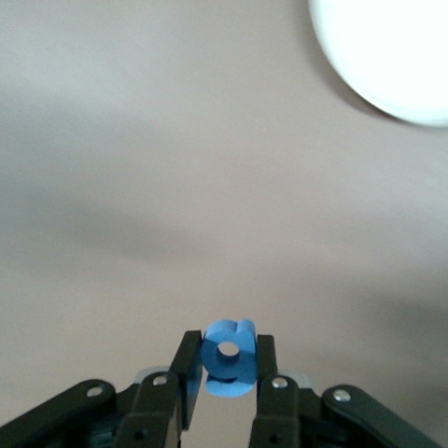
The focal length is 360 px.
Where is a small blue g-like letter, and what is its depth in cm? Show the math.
Position in the image: (232, 373)
Edge pixels: (227, 320), (230, 396)
Apparent size = √((230 - 227)² + (396 - 320)²) = 76 px
Physical size ≈ 3.3 cm
Depth = focal length · physical size / apparent size = 360 · 3.3 / 76 = 15.6 cm
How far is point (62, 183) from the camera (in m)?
0.332
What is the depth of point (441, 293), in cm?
34.4
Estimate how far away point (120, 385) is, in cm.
37.2
